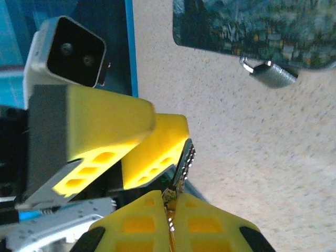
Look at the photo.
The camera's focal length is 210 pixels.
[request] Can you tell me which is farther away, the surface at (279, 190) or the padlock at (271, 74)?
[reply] the surface at (279, 190)
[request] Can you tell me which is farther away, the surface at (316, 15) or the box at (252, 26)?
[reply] the box at (252, 26)
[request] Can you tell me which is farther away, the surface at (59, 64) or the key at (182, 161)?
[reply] the surface at (59, 64)
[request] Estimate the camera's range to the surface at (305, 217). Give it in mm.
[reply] around 205 millimeters
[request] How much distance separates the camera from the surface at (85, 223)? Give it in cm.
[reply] around 41.6 centimeters
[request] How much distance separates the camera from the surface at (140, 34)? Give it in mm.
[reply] around 530 millimeters
